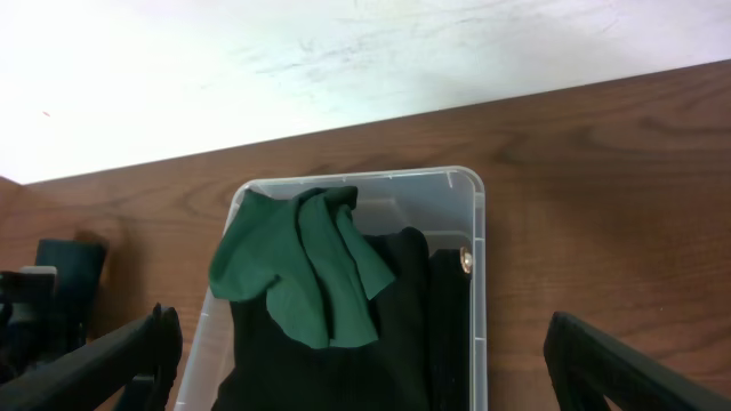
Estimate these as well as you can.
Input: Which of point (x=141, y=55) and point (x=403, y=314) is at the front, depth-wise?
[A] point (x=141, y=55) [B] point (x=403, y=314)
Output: B
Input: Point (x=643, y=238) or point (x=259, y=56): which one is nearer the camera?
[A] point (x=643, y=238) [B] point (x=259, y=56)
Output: A
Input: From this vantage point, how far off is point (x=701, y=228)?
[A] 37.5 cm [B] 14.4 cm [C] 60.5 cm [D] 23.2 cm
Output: A
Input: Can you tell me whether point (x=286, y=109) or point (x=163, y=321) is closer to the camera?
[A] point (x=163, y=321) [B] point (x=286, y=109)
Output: A
